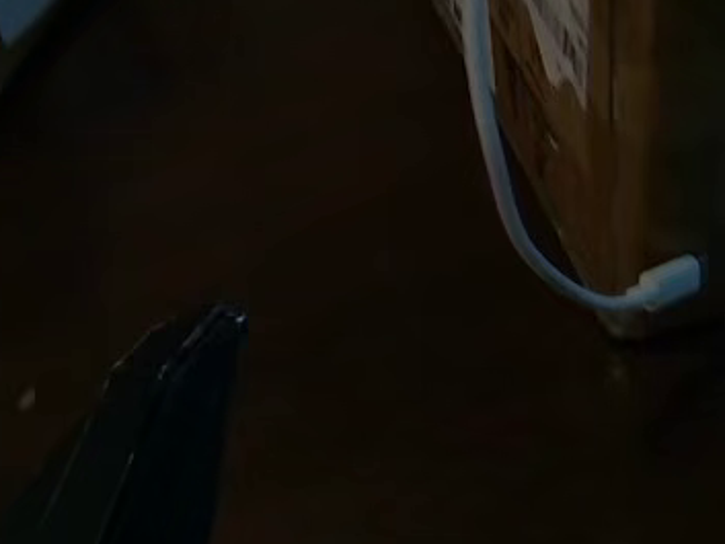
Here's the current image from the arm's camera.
How far is the spot at pixel (380, 423) from where the picture was taken? Use a full sentence. The spot at pixel (380, 423) appears at a camera distance of 0.255m.
Is the camera more than 0.14m away from the spot at pixel (707, 286)? (Y/N) Y.
Find the depth of the spot at pixel (52, 538). Use a full sentence. The distance between the lens and the spot at pixel (52, 538) is 0.069m.
